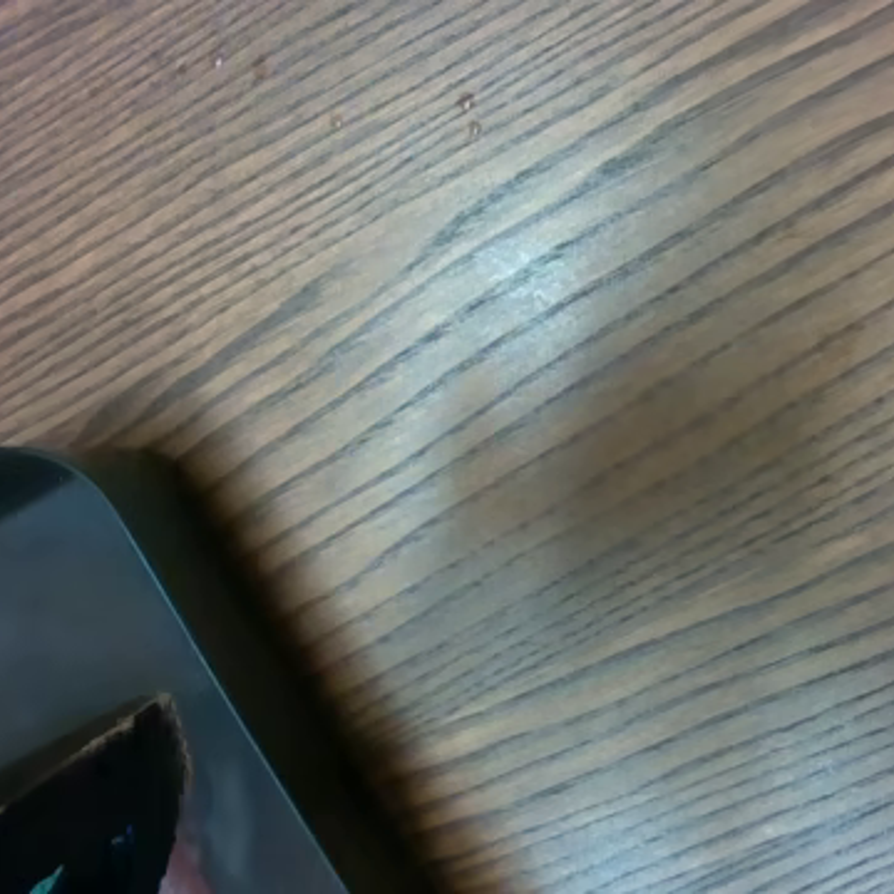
<question>How far is the wet black tray at pixel (23, 599) from my fingertips?</question>
<answer>192 mm</answer>
